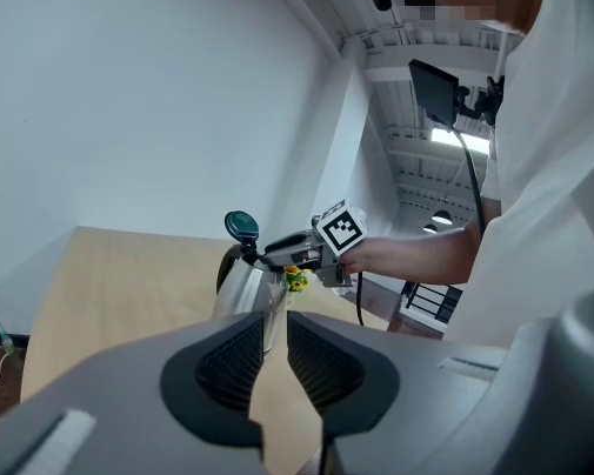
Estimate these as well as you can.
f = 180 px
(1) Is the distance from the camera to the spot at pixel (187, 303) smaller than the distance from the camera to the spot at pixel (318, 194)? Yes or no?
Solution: yes
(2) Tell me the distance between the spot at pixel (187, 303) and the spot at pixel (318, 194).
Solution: 113.6 centimetres
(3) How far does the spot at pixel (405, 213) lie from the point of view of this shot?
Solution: 478.8 centimetres
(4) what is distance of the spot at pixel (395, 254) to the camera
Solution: 29.9 centimetres
